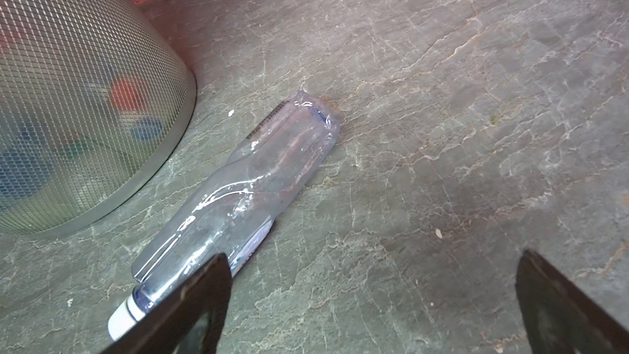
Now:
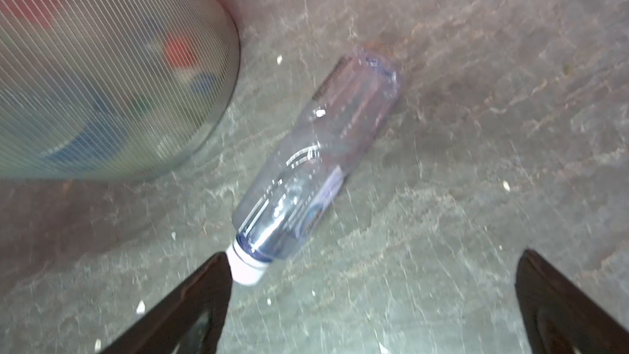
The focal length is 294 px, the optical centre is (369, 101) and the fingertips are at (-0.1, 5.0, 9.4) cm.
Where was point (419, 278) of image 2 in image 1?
[340, 347]
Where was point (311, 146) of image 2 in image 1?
[234, 183]
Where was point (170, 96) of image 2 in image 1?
[107, 137]
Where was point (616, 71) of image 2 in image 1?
[537, 121]
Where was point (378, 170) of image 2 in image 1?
[310, 220]
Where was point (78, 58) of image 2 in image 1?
[22, 87]
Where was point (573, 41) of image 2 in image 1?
[498, 95]
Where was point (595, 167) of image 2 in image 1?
[525, 211]
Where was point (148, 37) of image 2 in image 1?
[100, 77]
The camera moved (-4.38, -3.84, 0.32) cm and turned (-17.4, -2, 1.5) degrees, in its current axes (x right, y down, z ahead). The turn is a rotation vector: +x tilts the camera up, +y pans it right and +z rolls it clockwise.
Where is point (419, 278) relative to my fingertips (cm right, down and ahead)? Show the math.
Match in image 1: (340, 347)
Lens distortion: small
Corrected for the turn = (340, 347) rotated by (17.4, 2, -1.5) degrees = (359, 223)
Disparity in x = 359 - 419 = -60 px
Pixels from centre = 359 - 369 = -10 px
Depth = (focal length * move right - pixels from centre * move ahead) / disparity = (294 * (-4.38) - (-10) * 0.32) / (-60) = (-1287.72 - (-3.2)) / (-60) = -1284.52 / (-60) = 21.4 cm
Right of the camera: about 3.6 cm
Down from the camera: about 12.0 cm
From the fingertips = (right, down, depth) - fingertips = (3.6, 12.0, 21.4) - (-0.1, 5.0, 9.4) = (3.7, 7.0, 12.0) cm
Is that point where the fingertips would close? no
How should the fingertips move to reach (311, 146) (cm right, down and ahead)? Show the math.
Match in image 1: (234, 183)
Lens distortion: small
Corrected for the turn = (234, 183) rotated by (17.4, 2, -1.5) degrees = (252, 94)
Disparity in x = 252 - 311 = -59 px
Pixels from centre = 252 - 369 = -117 px
Depth = (focal length * move right - pixels from centre * move ahead) / disparity = (294 * (-4.38) - (-117) * 0.32) / (-59) = (-1287.72 - (-37.44)) / (-59) = -1250.28 / (-59) = 21.2 cm
Right of the camera: about -4.2 cm
Down from the camera: about 3.0 cm
From the fingertips = (right, down, depth) - fingertips = (-4.2, 3.0, 21.2) - (-0.1, 5.0, 9.4) = (-4.1, -2.0, 11.8) cm
Is that point where the fingertips would close? no
